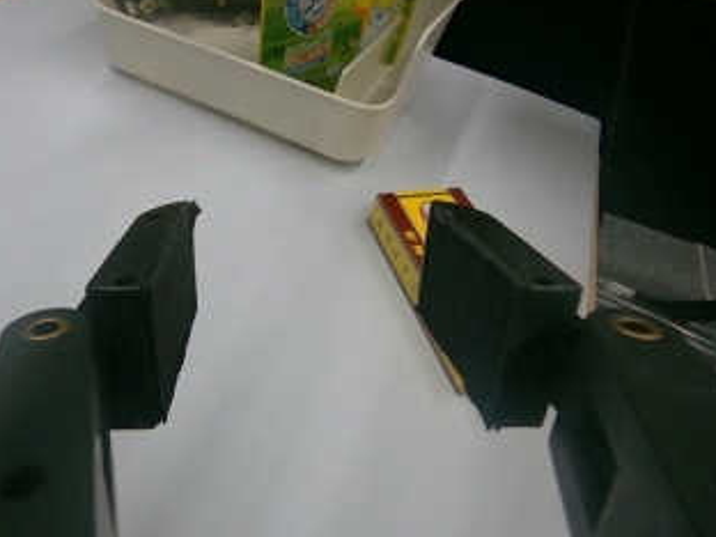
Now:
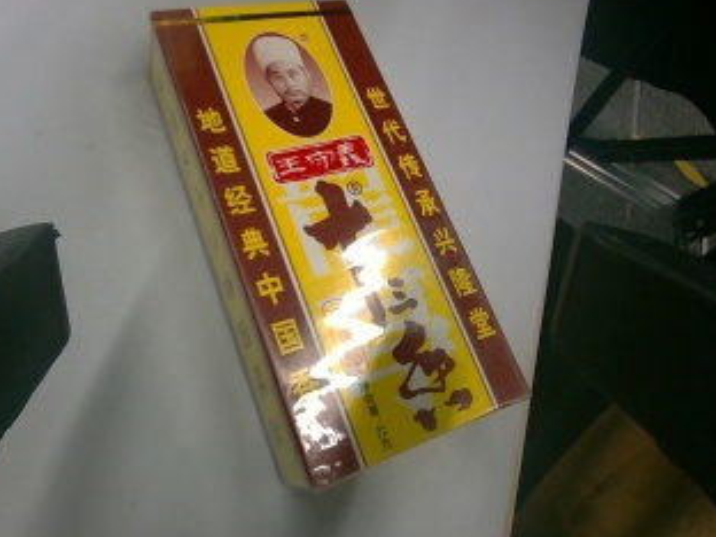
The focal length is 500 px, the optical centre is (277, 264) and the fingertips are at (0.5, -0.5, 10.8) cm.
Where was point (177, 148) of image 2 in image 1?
[388, 250]
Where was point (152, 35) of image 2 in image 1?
[376, 202]
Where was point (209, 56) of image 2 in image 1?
[404, 210]
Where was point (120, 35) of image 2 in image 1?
[353, 206]
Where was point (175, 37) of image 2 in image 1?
[389, 201]
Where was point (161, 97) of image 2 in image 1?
[379, 230]
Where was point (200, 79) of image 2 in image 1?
[403, 219]
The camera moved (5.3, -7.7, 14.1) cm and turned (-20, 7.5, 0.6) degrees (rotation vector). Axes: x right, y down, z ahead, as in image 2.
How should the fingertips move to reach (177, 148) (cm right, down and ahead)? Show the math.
Same point in image 1: (388, 250)
Lens distortion: small
Without the rotation = (388, 250) rotated by (20, -7.5, -0.6) degrees = (325, 67)
Disparity in x = 325 - 177 = 148 px
Pixels from centre = 325 - 277 = 48 px
Depth = (focal length × move right - pixels from centre × move ahead) / disparity = (500 × 5.3 - 48 × 14.1) / 148 = (2650 - 676.8) / 148 = 1973.2 / 148 = 13.3 cm
Right of the camera = (x - centre x) × depth / focal length = (177 - 277) × 13.3 / 500 = -2.7 cm
Down from the camera = (y - centre y) × depth / focal length = (148 - 264) × 13.3 / 500 = -3.1 cm
From the fingertips = (right, down, depth) - fingertips = (-2.7, -3.1, 13.3) - (0.5, -0.5, 10.8) = (-3.2, -2.6, 2.5) cm
Between the fingers? no
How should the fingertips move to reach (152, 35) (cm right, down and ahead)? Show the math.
Same point in image 1: (376, 202)
Lens distortion: small
Without the rotation = (376, 202) rotated by (20, -7.5, -0.6) degrees = (314, 10)
Disparity in x = 314 - 152 = 162 px
Pixels from centre = 314 - 277 = 37 px
Depth = (focal length × move right - pixels from centre × move ahead) / disparity = (500 × 5.3 - 37 × 14.1) / 162 = (2650 - 521.7) / 162 = 2128.3 / 162 = 13.1 cm
Right of the camera = (x - centre x) × depth / focal length = (152 - 277) × 13.1 / 500 = -3.3 cm
Down from the camera = (y - centre y) × depth / focal length = (35 - 264) × 13.1 / 500 = -6.0 cm
From the fingertips = (right, down, depth) - fingertips = (-3.3, -6.0, 13.1) - (0.5, -0.5, 10.8) = (-3.8, -5.5, 2.3) cm
Between the fingers? no
